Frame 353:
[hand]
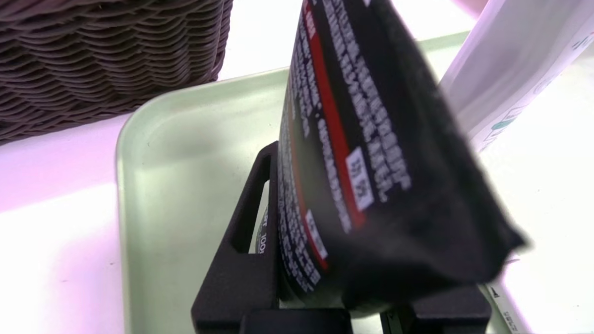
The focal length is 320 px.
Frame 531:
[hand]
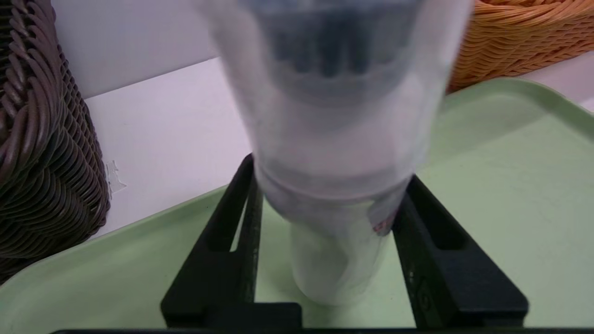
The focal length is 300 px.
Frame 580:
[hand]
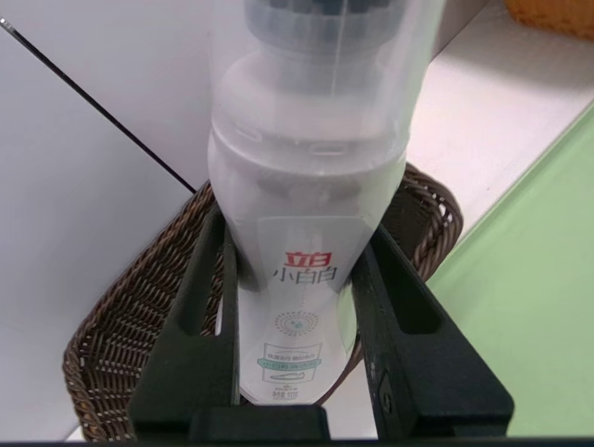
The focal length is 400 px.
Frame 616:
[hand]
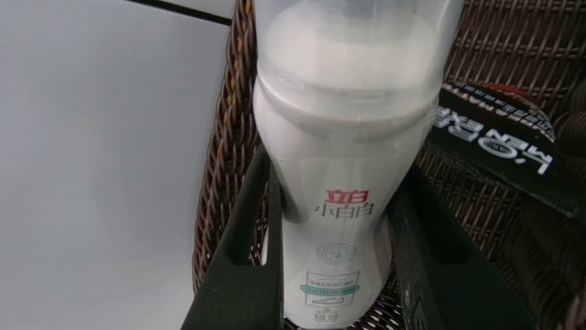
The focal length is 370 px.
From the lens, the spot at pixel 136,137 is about 0.20 metres away.
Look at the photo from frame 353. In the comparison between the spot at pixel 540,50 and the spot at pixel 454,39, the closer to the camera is the spot at pixel 540,50.
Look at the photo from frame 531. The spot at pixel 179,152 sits 0.23 metres from the camera.
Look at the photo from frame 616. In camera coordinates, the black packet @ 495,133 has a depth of 0.13 metres.
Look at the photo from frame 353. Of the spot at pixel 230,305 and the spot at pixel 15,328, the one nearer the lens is the spot at pixel 230,305.
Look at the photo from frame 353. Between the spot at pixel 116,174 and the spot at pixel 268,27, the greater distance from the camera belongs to the spot at pixel 268,27.
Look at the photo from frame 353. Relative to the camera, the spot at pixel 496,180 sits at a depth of 0.18 metres.
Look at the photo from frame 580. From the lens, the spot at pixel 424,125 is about 0.43 metres away.
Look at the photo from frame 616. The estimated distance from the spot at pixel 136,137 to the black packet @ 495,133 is 0.17 metres.
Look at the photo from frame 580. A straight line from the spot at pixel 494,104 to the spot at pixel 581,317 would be 0.21 metres long.
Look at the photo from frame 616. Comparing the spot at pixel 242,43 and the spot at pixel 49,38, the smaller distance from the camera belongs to the spot at pixel 49,38.
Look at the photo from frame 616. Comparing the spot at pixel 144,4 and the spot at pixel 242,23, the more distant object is the spot at pixel 242,23.
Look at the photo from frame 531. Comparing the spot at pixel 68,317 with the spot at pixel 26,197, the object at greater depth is the spot at pixel 68,317.
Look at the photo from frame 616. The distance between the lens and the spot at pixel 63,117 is 0.17 metres.
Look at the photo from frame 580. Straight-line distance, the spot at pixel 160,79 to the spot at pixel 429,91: 0.29 metres.
